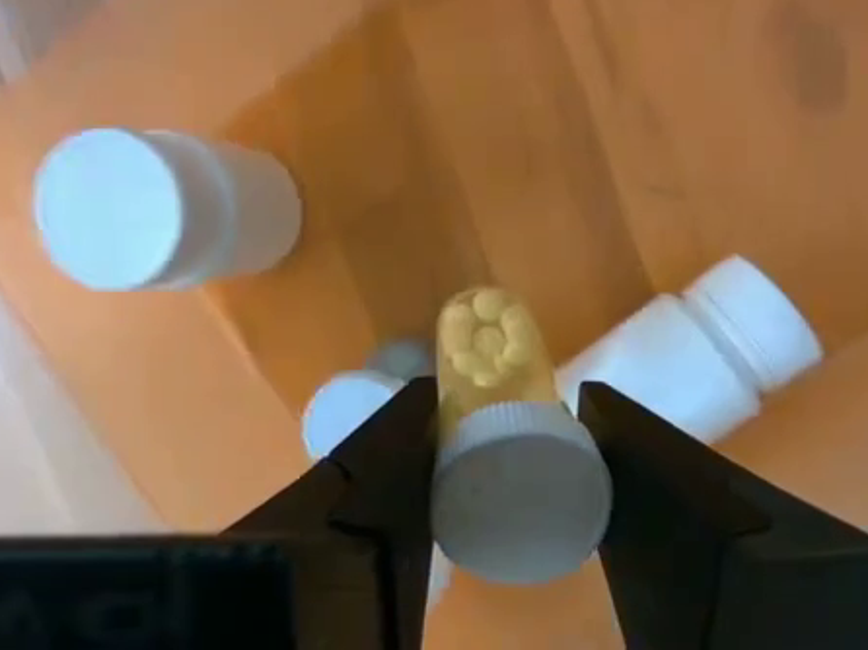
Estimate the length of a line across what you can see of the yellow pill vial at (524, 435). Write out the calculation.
True span ≈ 2.0 cm
Edge pixels: (440, 435), (590, 435)
Apparent span = 590 - 440 = 150 px
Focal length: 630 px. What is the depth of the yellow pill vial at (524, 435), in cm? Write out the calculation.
Depth = focal length × true span / apparent span = 630 × 2.0 / 150 = 8.4 cm
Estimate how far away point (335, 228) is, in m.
0.205
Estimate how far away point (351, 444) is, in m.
0.078
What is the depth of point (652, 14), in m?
0.187
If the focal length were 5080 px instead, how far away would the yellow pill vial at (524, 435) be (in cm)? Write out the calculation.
Depth = focal length × true span / apparent span = 5080 × 2.0 / 150 = 67.7 cm
